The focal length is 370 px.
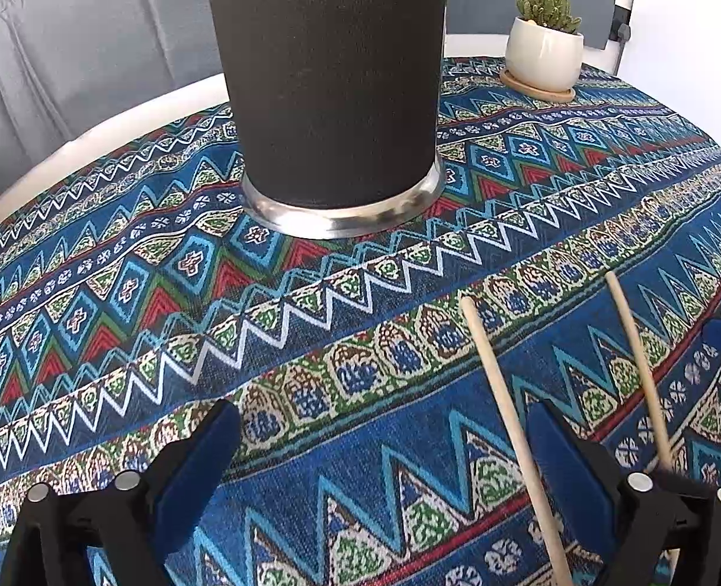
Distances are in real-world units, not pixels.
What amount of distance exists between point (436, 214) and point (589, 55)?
0.70 meters

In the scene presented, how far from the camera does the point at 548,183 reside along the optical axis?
19.2 centimetres

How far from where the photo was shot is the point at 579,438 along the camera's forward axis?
80mm

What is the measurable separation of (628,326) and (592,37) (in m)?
0.71

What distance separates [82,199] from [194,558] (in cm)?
26.8

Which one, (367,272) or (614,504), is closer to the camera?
(614,504)

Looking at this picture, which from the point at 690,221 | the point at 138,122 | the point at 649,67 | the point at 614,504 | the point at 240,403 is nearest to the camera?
the point at 614,504

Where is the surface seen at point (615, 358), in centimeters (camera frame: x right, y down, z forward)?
(10.4, 2.6, 12.2)

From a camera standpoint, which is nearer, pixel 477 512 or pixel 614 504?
pixel 614 504

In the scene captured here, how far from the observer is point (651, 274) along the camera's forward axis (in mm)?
148

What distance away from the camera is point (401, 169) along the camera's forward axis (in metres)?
0.16

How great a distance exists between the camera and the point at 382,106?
0.13 meters

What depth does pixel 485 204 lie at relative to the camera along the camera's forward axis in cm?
18.1

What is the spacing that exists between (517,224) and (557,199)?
0.04m

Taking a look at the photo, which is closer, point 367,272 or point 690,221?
point 367,272

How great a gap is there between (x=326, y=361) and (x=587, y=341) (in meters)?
0.10

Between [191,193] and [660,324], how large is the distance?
266mm

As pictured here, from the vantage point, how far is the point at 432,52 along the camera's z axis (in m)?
0.12

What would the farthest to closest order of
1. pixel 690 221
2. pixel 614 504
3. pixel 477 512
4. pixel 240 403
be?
pixel 690 221
pixel 240 403
pixel 477 512
pixel 614 504

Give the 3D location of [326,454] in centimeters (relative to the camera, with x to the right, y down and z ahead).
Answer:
(-1.1, 5.2, 10.9)

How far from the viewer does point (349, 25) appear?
0.10 meters

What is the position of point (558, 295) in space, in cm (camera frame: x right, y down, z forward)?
(8.6, 0.1, 14.2)

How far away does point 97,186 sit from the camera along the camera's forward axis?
0.23 meters
